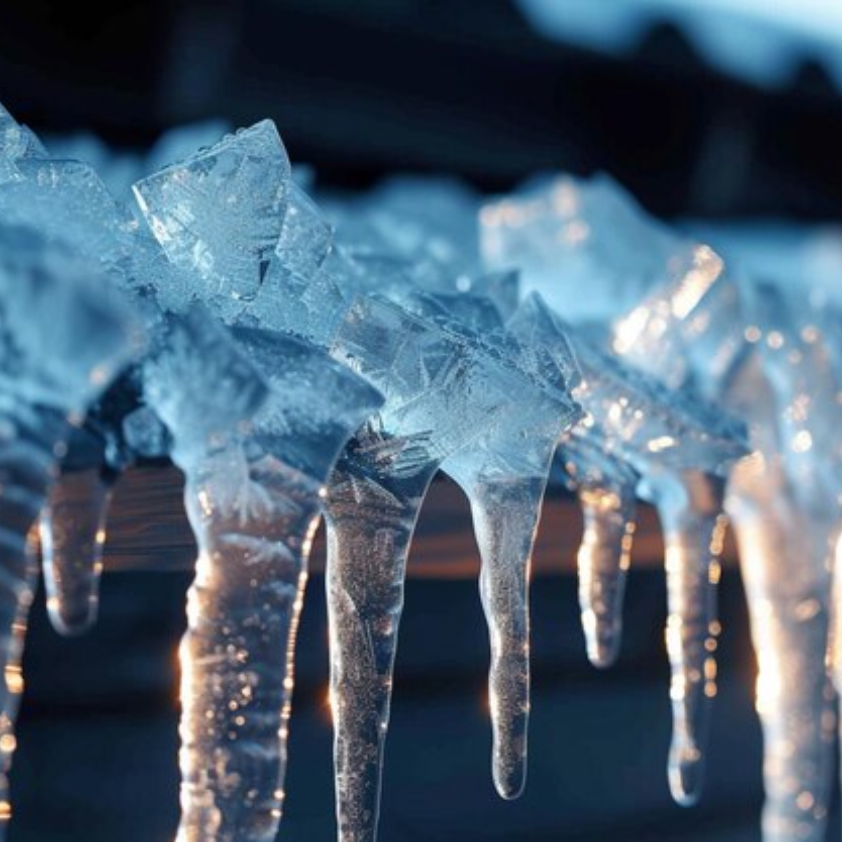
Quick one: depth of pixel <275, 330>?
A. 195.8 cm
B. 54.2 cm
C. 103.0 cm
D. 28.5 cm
B. 54.2 cm
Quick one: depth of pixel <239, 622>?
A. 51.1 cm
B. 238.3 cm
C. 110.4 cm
A. 51.1 cm
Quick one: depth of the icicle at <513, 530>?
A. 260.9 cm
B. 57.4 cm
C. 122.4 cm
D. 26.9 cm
B. 57.4 cm
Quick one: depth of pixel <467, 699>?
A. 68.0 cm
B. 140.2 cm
A. 68.0 cm
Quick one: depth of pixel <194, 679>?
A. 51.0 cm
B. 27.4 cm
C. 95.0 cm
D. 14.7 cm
A. 51.0 cm
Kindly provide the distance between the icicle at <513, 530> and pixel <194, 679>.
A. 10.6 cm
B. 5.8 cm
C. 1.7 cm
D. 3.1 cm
A. 10.6 cm
